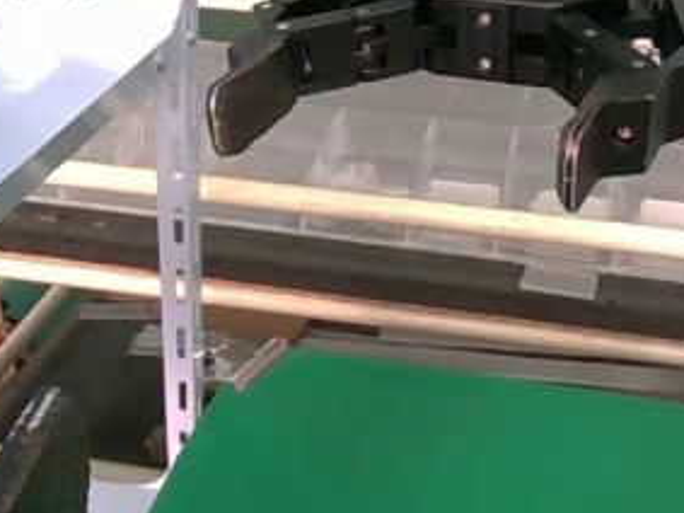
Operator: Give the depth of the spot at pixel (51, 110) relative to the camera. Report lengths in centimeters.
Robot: Its depth is about 49.2 centimeters.
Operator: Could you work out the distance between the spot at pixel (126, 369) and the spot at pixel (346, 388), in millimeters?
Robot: It's about 828 millimeters.
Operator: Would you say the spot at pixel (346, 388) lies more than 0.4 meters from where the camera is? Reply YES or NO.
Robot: YES
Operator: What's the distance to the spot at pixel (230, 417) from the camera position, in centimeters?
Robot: It's about 77.2 centimeters away.
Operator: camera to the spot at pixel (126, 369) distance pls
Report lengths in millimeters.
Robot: Approximately 1570 millimeters.
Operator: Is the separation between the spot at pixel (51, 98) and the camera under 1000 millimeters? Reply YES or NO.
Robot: YES
